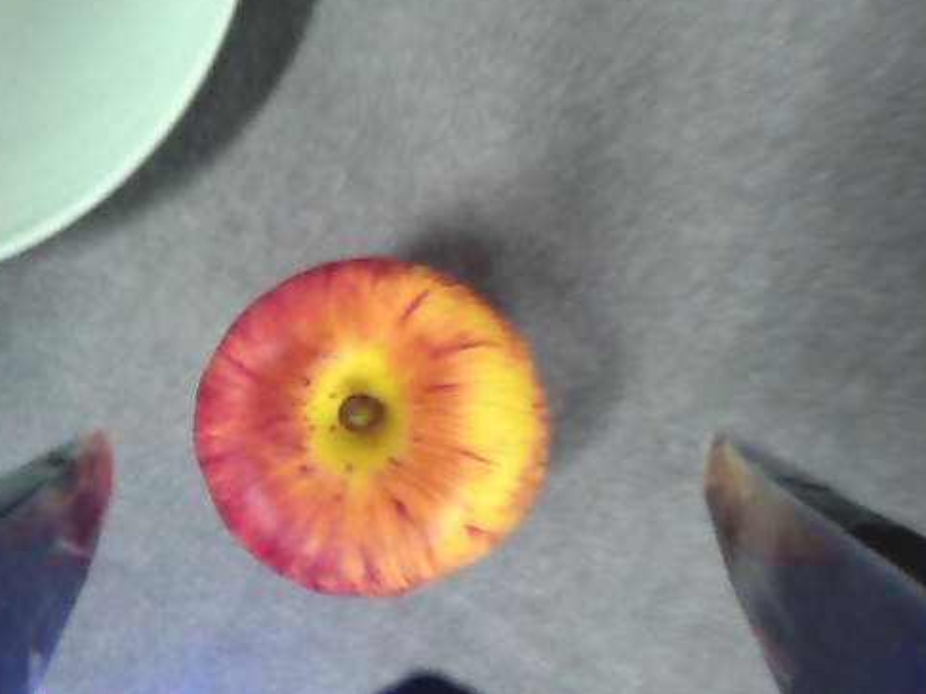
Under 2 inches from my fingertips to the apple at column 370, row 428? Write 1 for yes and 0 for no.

1

